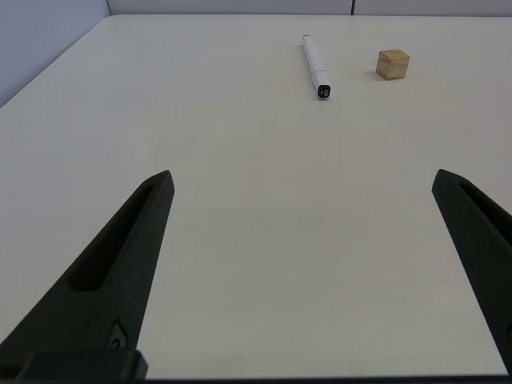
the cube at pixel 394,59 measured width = 3.4 cm
